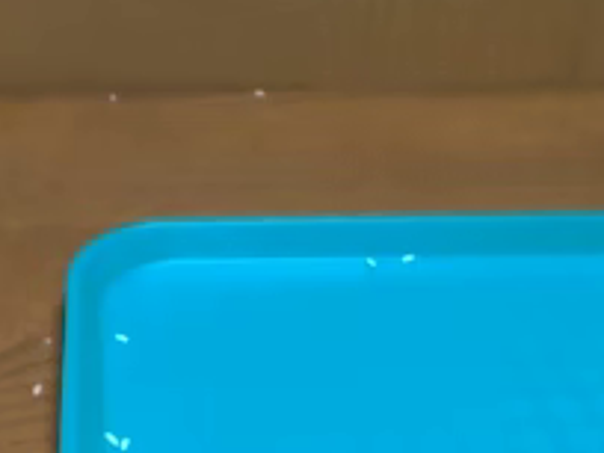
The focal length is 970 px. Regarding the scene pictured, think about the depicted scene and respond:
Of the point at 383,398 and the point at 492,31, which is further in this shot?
the point at 492,31

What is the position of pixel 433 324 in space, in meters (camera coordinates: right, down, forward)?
(0.053, 0.041, 0.423)

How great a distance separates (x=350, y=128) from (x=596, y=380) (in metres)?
0.241

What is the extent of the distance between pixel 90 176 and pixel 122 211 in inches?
1.75

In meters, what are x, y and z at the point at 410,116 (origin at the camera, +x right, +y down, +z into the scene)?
(0.064, -0.068, 0.618)

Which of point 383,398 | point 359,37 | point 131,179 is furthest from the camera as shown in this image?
point 359,37

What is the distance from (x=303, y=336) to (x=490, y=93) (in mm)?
312

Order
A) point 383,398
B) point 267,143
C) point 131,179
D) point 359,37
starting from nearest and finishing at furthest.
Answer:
point 383,398 < point 131,179 < point 267,143 < point 359,37

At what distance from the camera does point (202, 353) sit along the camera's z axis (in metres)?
0.388

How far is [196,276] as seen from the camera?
43.3cm

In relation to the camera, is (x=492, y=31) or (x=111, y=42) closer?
(x=111, y=42)

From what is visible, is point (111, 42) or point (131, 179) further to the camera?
point (111, 42)

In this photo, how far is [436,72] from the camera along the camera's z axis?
653mm

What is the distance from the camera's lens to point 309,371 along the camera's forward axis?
0.387m

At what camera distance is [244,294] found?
426 millimetres

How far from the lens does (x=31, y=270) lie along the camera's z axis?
0.429 meters

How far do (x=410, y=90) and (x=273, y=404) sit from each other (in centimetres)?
33.8

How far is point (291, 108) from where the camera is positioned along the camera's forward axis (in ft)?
2.014

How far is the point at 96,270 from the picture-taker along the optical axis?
0.413 m

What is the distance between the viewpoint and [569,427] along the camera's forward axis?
0.377 m

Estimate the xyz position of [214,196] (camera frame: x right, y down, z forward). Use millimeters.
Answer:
(-48, -16, 509)

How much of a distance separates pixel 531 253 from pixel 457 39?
0.692 ft

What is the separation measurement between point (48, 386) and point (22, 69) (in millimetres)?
293
